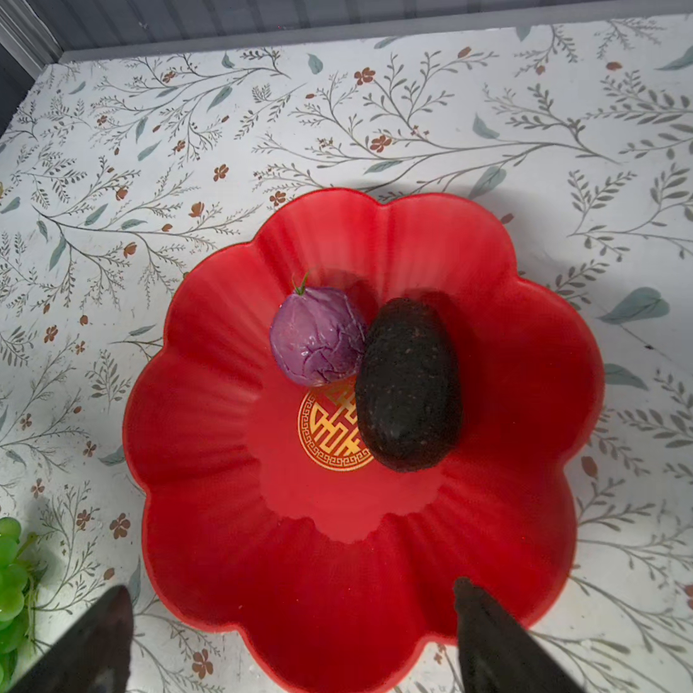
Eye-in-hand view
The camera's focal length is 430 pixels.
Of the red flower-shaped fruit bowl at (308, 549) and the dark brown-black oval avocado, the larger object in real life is the red flower-shaped fruit bowl.
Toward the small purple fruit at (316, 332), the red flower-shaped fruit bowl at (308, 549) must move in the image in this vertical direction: up.
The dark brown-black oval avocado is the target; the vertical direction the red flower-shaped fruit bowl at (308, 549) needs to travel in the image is up.
